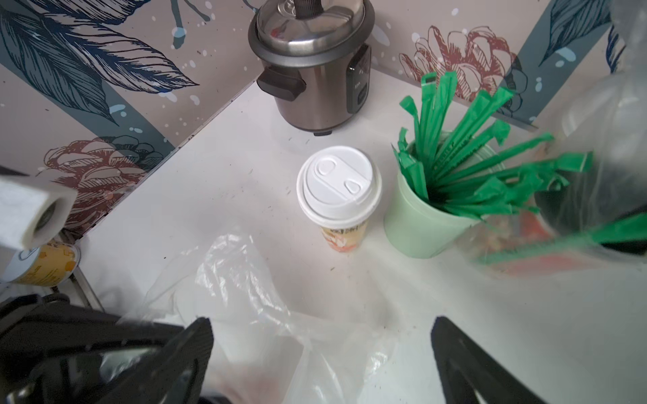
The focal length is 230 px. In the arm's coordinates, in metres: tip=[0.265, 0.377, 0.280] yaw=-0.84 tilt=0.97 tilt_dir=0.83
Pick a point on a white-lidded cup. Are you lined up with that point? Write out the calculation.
White-lidded cup: pixel (340, 178)
Where the gripper would land, going straight down: (347, 332)
Error right in the image ≈ 0.005 m (measured parallel to the ground, though from here the point appears left of the landing spot)
Error up in the image ≈ 0.125 m
Image right, in the arm's axes = (cos(yaw), sin(yaw)) = (cos(-0.84), sin(-0.84)) = (0.667, -0.745)
Image up, in the arm's axes = (-sin(yaw), cos(yaw)) = (0.745, 0.667)
Move = error right × image right + error up × image up = 0.005 × (0.667, -0.745) + 0.125 × (0.745, 0.667) = (0.096, 0.080) m
New position = tip + move = (0.265, 0.377) + (0.096, 0.080) = (0.361, 0.457) m
Length of the move = √(0.096² + 0.080²) = 0.125 m
Lined up (within 0.02 m)? 0.125 ≥ 0.02, so no
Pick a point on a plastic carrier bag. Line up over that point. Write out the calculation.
Plastic carrier bag: pixel (587, 229)
Where the gripper would land, going straight down: (347, 332)
Error right in the image ≈ 0.184 m
Error up in the image ≈ 0.063 m
Image right, in the arm's axes = (cos(yaw), sin(yaw)) = (cos(-0.84), sin(-0.84)) = (0.667, -0.745)
Image up, in the arm's axes = (-sin(yaw), cos(yaw)) = (0.745, 0.667)
Move = error right × image right + error up × image up = 0.184 × (0.667, -0.745) + 0.063 × (0.745, 0.667) = (0.170, -0.095) m
New position = tip + move = (0.265, 0.377) + (0.170, -0.095) = (0.435, 0.282) m
Length of the move = √(0.170² + (-0.095)²) = 0.195 m
Already lined up (within 0.02 m)? 0.195 ≥ 0.02, so no
